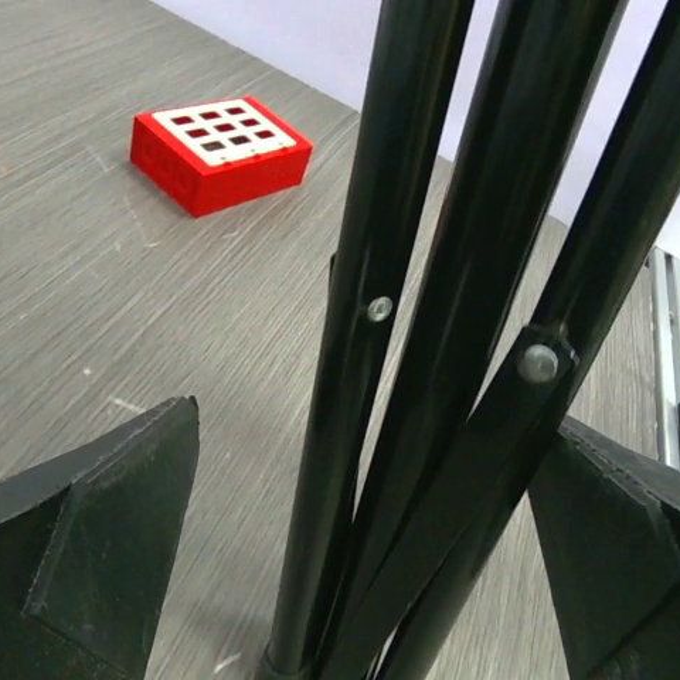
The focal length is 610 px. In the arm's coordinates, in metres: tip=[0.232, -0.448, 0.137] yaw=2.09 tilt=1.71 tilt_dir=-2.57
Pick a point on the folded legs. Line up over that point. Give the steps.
Folded legs: at (435, 354)
Going straight down, the gripper lands at: (257, 619)
Gap right in the image ≈ -0.002 m
Gap up in the image ≈ -0.025 m (measured parallel to the ground, though from here the point appears above the landing spot)
Image right, in the arm's axes = (cos(yaw), sin(yaw)) = (cos(2.09), sin(2.09)) = (-0.496, 0.868)
Image up, in the arm's axes = (-sin(yaw), cos(yaw)) = (-0.868, -0.496)
Move = gap right × image right + gap up × image up = -0.002 × (-0.496, 0.868) + (-0.025) × (-0.868, -0.496) = (0.023, 0.011) m
Target = tip + move = (0.232, -0.448) + (0.023, 0.011) = (0.255, -0.437) m
Length of the move = √(0.023² + 0.011²) = 0.025 m
Lined up to begin with (within 0.02 m)? 0.025 ≥ 0.02, so no
